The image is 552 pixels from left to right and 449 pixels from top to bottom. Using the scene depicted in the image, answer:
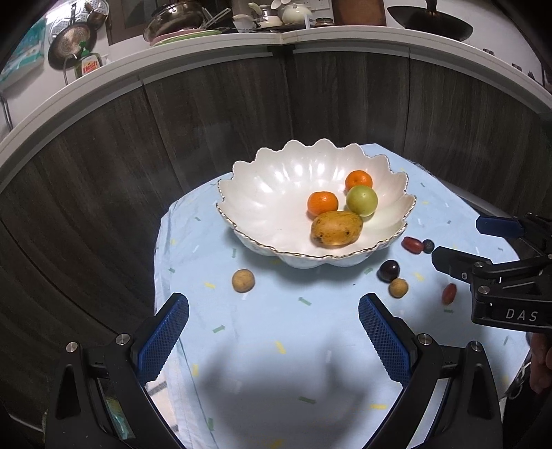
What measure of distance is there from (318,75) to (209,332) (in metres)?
0.660

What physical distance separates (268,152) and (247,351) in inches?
12.94

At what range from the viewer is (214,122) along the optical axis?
452mm

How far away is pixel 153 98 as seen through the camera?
31.2 centimetres

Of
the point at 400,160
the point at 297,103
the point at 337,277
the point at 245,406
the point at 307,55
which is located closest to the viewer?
the point at 245,406

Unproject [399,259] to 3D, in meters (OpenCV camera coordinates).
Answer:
(0.169, 0.033, 0.248)

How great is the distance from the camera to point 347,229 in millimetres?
252

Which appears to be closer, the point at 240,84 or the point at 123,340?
the point at 123,340

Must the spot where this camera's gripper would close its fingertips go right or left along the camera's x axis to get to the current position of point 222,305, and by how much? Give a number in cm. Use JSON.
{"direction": "left", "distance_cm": 6.0}

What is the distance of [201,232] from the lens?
0.331 m

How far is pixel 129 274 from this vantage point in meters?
0.428

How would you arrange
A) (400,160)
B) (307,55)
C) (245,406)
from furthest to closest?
1. (307,55)
2. (400,160)
3. (245,406)

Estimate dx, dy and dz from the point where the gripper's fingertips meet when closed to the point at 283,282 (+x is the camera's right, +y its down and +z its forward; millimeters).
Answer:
(12, 23, 123)

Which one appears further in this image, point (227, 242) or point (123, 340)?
point (227, 242)

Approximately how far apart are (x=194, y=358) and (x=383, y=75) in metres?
0.664

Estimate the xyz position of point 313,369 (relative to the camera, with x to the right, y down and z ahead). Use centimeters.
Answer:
(3.9, 13.1, 17.5)

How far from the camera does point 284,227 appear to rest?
0.311 meters

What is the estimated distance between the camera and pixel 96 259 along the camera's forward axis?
1.129 feet

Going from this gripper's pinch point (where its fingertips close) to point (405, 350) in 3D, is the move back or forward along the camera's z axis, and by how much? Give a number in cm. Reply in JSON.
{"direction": "back", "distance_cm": 7.0}

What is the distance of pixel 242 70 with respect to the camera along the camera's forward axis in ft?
1.408

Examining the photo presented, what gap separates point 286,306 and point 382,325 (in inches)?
6.26

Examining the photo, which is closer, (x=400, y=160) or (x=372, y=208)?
(x=372, y=208)

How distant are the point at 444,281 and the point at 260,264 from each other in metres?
0.252

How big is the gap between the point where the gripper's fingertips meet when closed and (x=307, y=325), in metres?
0.107

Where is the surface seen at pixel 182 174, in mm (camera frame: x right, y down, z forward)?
(-214, -142, 451)

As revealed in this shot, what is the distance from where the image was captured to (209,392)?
0.536 feet

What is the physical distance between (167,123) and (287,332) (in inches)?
17.52
